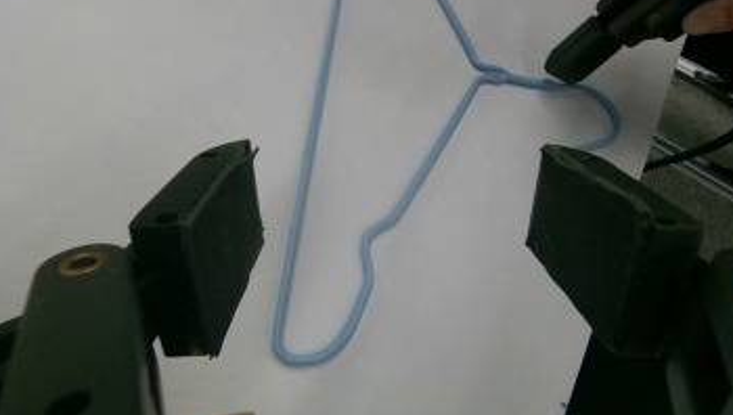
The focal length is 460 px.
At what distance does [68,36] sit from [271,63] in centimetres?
11.3

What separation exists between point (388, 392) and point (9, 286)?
0.167 meters

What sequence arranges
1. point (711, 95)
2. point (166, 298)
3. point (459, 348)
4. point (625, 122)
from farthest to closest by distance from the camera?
point (711, 95), point (625, 122), point (459, 348), point (166, 298)

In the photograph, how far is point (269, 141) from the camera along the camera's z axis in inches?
9.83

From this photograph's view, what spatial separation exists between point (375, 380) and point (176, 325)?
135mm

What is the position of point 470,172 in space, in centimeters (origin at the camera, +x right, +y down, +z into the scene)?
(6.1, -2.0, 26.5)

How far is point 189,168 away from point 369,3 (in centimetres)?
26.5

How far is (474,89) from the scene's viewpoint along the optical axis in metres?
0.298

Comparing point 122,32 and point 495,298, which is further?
point 122,32

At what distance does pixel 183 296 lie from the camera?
0.262 feet

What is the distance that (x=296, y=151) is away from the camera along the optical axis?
9.82 inches

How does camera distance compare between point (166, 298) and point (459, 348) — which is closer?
point (166, 298)

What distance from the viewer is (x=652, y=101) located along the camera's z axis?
0.325 m

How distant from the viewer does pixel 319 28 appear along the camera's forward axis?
0.300 metres

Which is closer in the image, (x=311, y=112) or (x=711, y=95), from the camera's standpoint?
(x=311, y=112)

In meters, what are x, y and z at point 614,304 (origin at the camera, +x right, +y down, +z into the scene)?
(0.046, 0.018, 0.083)

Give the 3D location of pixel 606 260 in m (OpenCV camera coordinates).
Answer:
(0.046, 0.010, 0.086)

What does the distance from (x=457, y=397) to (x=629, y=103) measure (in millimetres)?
245

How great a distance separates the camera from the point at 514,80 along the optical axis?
1.012 ft

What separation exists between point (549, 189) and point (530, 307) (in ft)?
0.468

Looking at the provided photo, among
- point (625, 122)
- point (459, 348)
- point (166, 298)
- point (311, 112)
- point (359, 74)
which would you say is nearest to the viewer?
point (166, 298)

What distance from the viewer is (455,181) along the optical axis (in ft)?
0.854

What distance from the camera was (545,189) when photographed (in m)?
0.107
